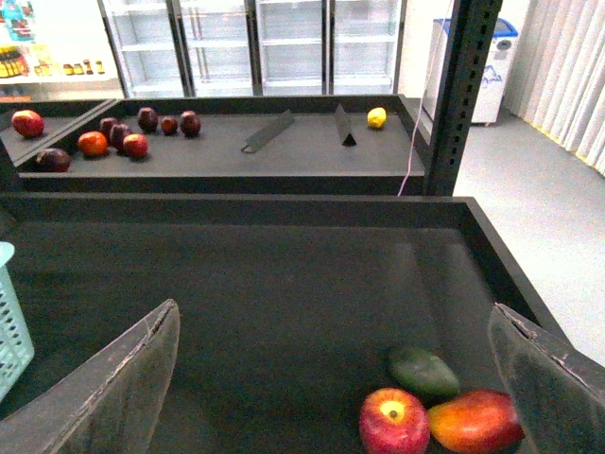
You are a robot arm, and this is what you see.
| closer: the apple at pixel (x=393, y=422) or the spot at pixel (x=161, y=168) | apple at pixel (x=393, y=422) |
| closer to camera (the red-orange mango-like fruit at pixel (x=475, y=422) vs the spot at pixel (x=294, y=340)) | red-orange mango-like fruit at pixel (x=475, y=422) |
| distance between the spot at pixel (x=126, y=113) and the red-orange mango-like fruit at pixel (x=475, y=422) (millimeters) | 1613 |
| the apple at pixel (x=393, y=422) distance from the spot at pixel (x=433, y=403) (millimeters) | 107 |
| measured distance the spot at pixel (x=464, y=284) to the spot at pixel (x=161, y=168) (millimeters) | 888 |
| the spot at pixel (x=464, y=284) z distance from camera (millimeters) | 696 |
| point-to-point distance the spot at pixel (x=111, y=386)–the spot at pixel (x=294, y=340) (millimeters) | 541 |
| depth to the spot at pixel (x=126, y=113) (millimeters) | 1545 |
